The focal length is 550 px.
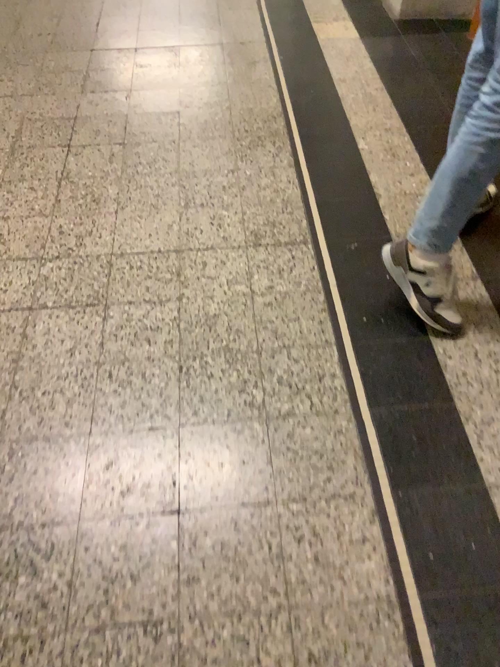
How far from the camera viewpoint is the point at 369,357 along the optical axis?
139cm

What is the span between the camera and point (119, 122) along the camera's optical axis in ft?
7.09

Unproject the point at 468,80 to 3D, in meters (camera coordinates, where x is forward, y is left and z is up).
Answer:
(1.37, -0.55, 0.61)

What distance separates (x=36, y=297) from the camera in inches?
60.6

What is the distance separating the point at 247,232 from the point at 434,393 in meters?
0.75

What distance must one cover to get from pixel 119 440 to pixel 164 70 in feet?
6.05

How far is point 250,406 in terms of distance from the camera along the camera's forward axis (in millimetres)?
1298

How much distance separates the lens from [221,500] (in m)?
1.15

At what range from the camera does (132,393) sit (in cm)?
132

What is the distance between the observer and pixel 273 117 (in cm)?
218

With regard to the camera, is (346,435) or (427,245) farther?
(427,245)

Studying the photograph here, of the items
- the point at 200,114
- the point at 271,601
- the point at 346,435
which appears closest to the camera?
the point at 271,601

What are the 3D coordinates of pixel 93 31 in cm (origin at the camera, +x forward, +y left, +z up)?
(271, 76, 145)

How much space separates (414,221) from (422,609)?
871 millimetres

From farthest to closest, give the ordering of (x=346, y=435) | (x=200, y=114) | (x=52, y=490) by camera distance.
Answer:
(x=200, y=114) > (x=346, y=435) > (x=52, y=490)

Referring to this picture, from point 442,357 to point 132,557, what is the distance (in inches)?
34.0

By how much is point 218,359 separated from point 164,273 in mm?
356

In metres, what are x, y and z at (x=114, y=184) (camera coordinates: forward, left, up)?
(1.88, 0.46, 0.48)

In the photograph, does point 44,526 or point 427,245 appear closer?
point 44,526

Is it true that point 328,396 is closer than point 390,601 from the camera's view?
No

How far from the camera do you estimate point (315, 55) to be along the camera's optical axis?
2537 mm

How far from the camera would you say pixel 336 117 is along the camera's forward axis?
7.11 feet

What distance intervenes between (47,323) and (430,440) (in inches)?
39.7
